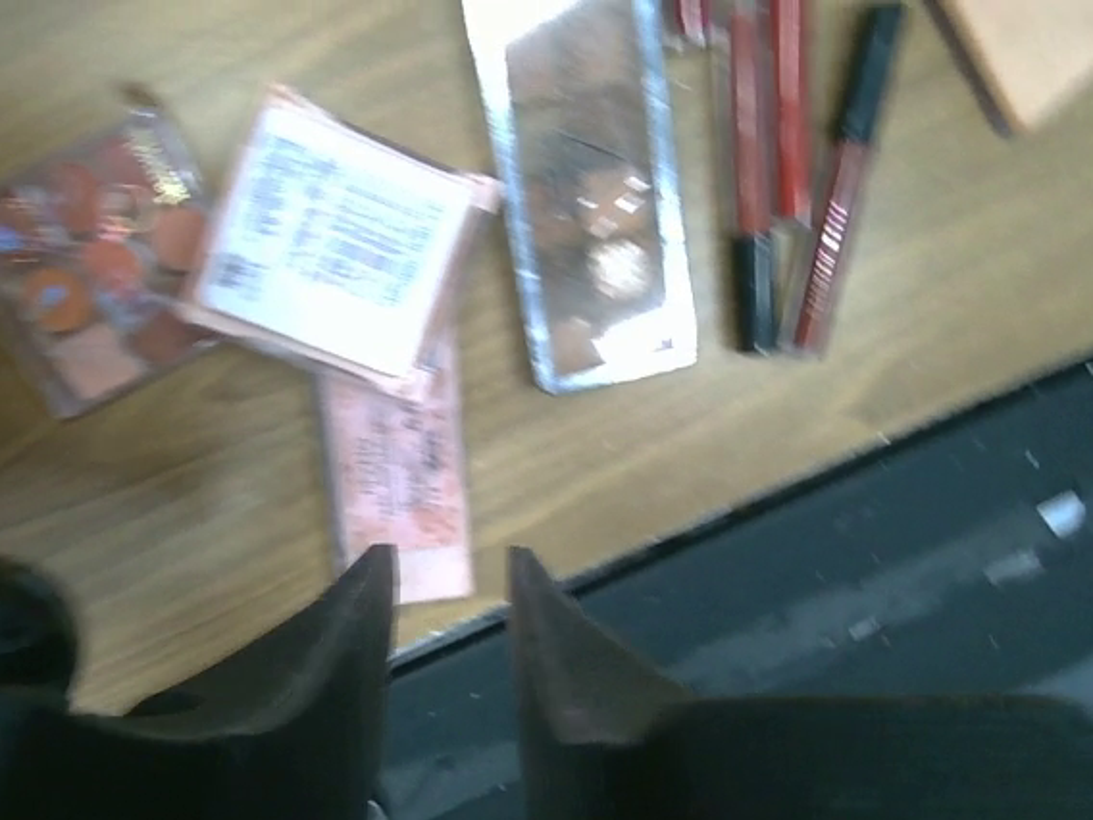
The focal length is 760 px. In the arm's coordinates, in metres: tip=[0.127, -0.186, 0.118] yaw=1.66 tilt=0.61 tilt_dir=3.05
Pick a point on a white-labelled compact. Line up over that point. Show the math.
White-labelled compact: at (343, 231)
Where the gripper would land: (427, 448)
Gap right in the picture ≈ -0.022 m
Gap up in the picture ≈ 0.065 m
Picture right, in the arm's axes = (cos(yaw), sin(yaw)) = (cos(1.66), sin(1.66)) = (-0.089, 0.996)
Picture up, in the arm's axes = (-sin(yaw), cos(yaw)) = (-0.996, -0.089)
Move = gap right × picture right + gap up × picture up = -0.022 × (-0.089, 0.996) + 0.065 × (-0.996, -0.089) = (-0.063, -0.028) m
Goal = tip + move = (0.127, -0.186) + (-0.063, -0.028) = (0.064, -0.214) m
Distance to move = √((-0.063)² + (-0.028)²) = 0.069 m
Lined up already (within 0.02 m)? 0.069 ≥ 0.02, so no
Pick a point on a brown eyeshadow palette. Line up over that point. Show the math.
Brown eyeshadow palette: at (584, 193)
Where the gripper would land: (427, 448)
Gap right in the picture ≈ 0.049 m
Gap up in the picture ≈ 0.077 m
Picture right, in the arm's axes = (cos(yaw), sin(yaw)) = (cos(1.66), sin(1.66)) = (-0.089, 0.996)
Picture up, in the arm's axes = (-sin(yaw), cos(yaw)) = (-0.996, -0.089)
Move = gap right × picture right + gap up × picture up = 0.049 × (-0.089, 0.996) + 0.077 × (-0.996, -0.089) = (-0.081, 0.042) m
Goal = tip + move = (0.127, -0.186) + (-0.081, 0.042) = (0.046, -0.144) m
Distance to move = √((-0.081)² + 0.042²) = 0.091 m
Lined up already (within 0.02 m)? 0.091 ≥ 0.02, so no
